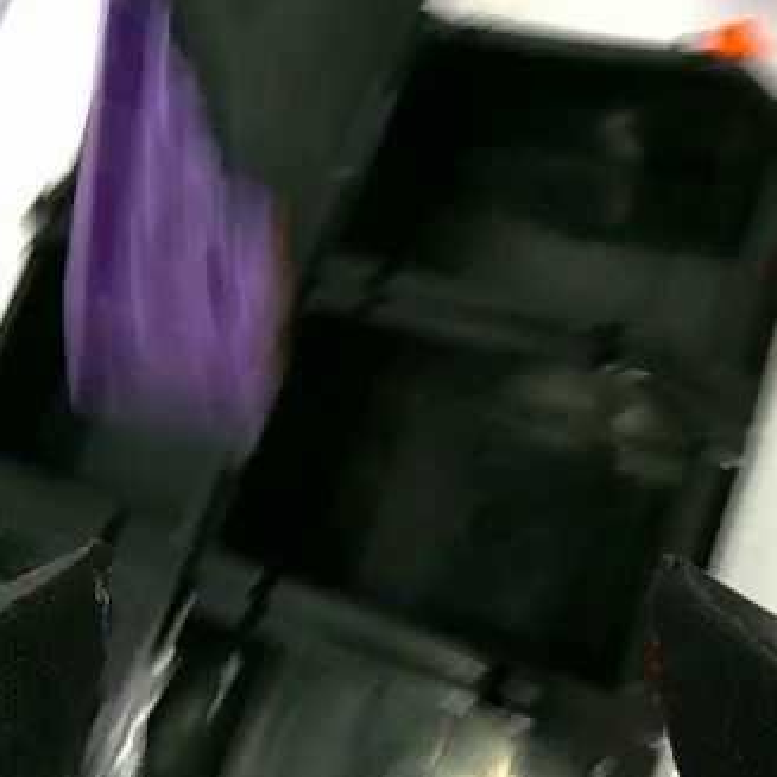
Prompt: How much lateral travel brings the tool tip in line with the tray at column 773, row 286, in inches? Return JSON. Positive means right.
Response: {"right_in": 5}

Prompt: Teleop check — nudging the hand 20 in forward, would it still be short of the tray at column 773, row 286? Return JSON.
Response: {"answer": false}

